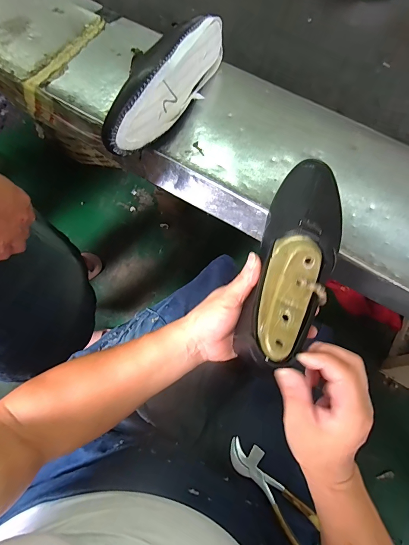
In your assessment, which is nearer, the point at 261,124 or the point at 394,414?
the point at 261,124

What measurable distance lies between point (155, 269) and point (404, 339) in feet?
2.775

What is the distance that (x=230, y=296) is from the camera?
0.349 metres

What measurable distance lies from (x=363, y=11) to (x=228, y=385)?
2.671 ft

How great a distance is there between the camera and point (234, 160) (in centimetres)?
48.2

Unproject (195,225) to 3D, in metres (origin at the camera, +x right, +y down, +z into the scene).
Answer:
(-0.033, -0.173, 1.182)

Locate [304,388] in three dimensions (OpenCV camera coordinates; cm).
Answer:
(8.9, 10.3, 28.5)

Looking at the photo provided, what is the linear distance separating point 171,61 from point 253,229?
9.98 inches

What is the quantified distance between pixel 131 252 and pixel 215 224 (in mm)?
331

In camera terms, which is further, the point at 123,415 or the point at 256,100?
the point at 256,100

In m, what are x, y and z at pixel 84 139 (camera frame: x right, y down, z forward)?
(-0.204, -0.227, 0.543)

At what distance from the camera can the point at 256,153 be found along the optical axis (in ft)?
1.583

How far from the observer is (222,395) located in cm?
57.5

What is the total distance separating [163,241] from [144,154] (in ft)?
2.335

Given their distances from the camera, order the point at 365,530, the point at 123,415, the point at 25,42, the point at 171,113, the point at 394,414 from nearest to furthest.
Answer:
the point at 365,530, the point at 123,415, the point at 171,113, the point at 25,42, the point at 394,414

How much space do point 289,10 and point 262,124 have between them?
15.06 inches

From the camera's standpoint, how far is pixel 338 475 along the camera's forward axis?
0.286 metres

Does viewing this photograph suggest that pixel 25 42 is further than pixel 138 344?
Yes

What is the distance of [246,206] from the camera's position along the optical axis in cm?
45.7

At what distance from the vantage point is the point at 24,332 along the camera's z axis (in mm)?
559

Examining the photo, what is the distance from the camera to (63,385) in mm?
343

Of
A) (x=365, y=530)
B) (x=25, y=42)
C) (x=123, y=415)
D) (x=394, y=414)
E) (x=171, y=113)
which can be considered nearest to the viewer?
(x=365, y=530)

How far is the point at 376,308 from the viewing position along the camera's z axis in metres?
1.052
